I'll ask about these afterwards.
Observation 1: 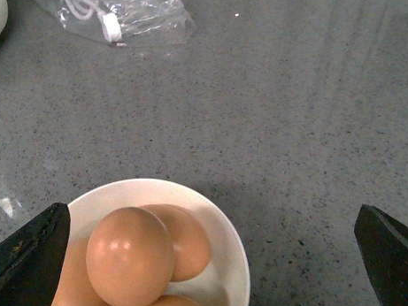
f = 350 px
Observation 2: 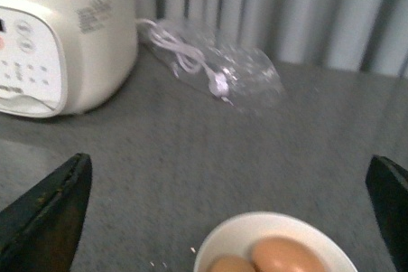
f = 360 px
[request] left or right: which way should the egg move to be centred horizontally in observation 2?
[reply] left
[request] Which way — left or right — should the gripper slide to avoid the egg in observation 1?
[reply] right
